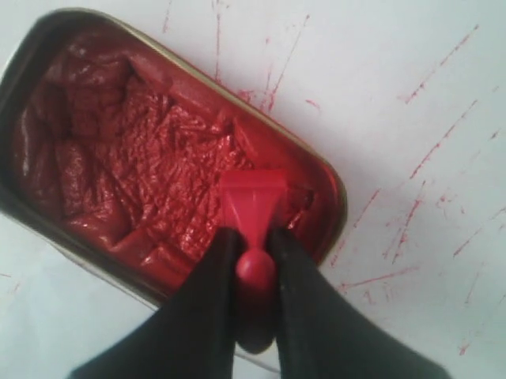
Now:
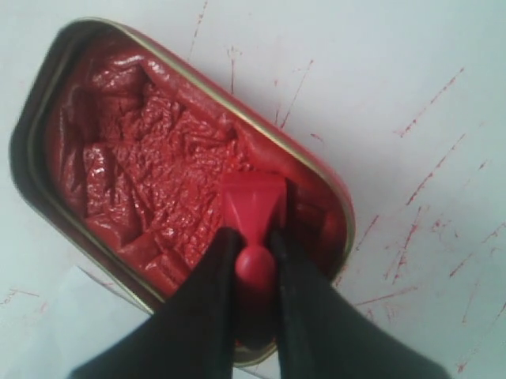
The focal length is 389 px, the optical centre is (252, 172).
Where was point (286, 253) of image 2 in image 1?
on the gripper
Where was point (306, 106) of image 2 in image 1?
[301, 68]
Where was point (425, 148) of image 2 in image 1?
[432, 115]
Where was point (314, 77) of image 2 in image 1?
[310, 35]
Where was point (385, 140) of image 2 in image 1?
[388, 107]
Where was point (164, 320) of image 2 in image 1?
on the gripper
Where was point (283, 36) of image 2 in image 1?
out of view
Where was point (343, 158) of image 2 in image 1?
[341, 127]
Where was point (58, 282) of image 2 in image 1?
[30, 262]
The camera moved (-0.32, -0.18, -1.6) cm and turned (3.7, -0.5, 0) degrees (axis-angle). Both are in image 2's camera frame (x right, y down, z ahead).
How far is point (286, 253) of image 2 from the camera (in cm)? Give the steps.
Same point in image 1: it moves with the camera, so can't triangulate
Depth ~ 10.3 cm
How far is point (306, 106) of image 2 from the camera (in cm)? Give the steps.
Same point in image 1: (301, 68)
Lens distortion: small
With the camera's turn undone = (301, 68) rotated by (-3.7, 0.5, 0) degrees = (304, 94)
Parallax in y = 94 - 106 = -12 px
Pixels from centre = 94 - 172 = -78 px
Depth = (focal length * move down - pixels from centre * move ahead) / parallax = (389 * (-0.18) - (-78) * (-1.6)) / (-12) = (-70.02 - 124.8) / (-12) = -194.82 / (-12) = 16.2 cm
